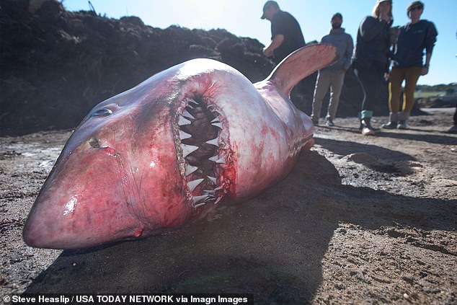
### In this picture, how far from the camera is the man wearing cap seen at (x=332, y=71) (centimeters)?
Approximately 480.1 cm

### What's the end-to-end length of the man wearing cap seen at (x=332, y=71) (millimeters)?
Approximately 1770 mm

